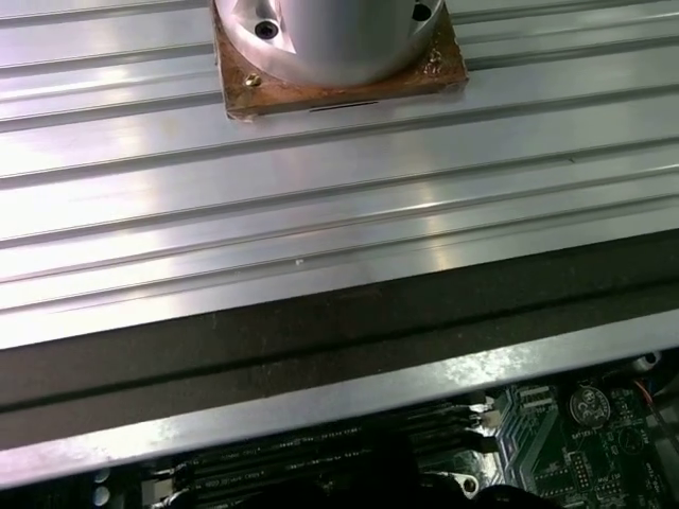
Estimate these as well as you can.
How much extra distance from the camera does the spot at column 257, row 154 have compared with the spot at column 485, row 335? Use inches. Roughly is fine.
8
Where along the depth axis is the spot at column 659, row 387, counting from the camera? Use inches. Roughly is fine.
9
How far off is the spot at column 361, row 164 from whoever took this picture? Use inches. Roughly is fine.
10
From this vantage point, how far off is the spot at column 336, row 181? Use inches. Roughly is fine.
10
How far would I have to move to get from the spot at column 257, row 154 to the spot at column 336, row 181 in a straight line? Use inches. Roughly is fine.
2
